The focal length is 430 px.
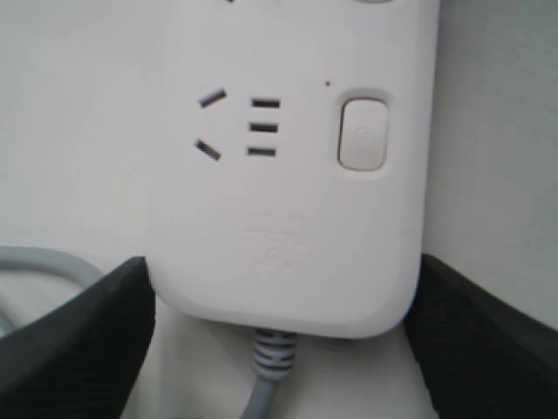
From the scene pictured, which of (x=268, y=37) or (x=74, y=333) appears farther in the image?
(x=268, y=37)

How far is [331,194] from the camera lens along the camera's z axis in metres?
0.101

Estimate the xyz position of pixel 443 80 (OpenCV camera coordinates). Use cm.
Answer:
(4.9, -3.2, 12.8)

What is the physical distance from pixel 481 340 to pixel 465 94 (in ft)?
0.254

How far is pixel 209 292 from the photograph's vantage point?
0.343ft

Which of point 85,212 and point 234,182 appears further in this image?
point 85,212

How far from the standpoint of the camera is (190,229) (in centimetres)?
10.7

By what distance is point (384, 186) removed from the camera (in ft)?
0.326

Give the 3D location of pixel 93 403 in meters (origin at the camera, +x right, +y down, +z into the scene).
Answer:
(-0.029, 0.033, 0.068)

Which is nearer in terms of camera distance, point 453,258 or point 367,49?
point 367,49

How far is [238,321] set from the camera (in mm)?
104

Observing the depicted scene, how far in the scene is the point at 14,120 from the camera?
0.156m

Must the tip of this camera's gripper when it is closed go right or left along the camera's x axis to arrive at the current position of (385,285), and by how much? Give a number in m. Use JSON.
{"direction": "right", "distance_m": 0.022}

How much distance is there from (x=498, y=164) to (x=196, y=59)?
0.088m

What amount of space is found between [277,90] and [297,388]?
0.087m

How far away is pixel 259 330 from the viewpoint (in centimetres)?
11.6

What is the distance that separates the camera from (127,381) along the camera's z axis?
0.275 ft

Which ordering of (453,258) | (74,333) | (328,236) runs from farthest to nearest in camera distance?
(453,258) → (328,236) → (74,333)

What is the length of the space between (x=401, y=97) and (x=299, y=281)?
0.162 feet

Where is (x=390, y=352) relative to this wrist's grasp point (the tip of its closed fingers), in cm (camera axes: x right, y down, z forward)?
(3.1, 1.5, 0.5)

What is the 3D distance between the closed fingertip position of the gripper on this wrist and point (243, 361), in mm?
28

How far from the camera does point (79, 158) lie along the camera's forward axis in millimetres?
150

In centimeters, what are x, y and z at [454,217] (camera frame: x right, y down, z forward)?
(5.1, 0.8, 12.5)

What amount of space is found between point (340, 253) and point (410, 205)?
0.064 feet

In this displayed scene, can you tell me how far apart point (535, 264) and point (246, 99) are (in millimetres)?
91

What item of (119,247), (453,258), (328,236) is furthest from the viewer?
(119,247)

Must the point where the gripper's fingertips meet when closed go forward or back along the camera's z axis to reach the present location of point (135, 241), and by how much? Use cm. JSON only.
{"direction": "forward", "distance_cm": 2.4}
